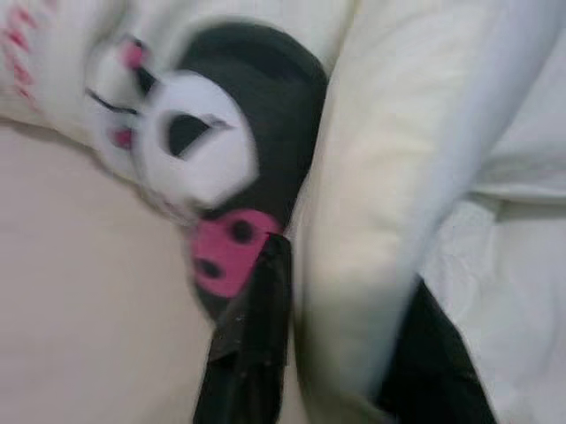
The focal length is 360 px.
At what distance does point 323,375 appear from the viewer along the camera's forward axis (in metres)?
0.066

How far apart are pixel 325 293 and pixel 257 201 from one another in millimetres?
46

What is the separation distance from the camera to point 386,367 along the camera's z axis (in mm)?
62

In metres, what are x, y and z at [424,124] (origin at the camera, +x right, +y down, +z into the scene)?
(0.025, -0.016, 0.066)

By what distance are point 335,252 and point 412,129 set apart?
2.7 centimetres

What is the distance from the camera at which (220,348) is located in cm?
6.6

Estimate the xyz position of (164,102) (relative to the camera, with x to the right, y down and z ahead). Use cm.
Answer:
(-3.7, -3.3, 11.0)

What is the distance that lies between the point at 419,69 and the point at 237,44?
0.056 m

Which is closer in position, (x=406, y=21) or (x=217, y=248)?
(x=406, y=21)

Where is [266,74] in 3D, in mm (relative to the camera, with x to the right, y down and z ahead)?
(-6, -39, 102)

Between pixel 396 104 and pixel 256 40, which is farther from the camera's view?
pixel 256 40

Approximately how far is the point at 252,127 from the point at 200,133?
0.054 ft

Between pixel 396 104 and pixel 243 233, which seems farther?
pixel 243 233

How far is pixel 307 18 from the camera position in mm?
103

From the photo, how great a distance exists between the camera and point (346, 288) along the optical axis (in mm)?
64

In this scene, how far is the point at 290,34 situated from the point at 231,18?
0.019 meters

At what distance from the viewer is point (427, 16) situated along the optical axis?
0.238ft

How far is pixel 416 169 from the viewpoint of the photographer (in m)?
0.064

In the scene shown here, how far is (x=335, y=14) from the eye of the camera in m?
0.101

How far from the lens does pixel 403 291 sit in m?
0.062

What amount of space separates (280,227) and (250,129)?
3.0 centimetres
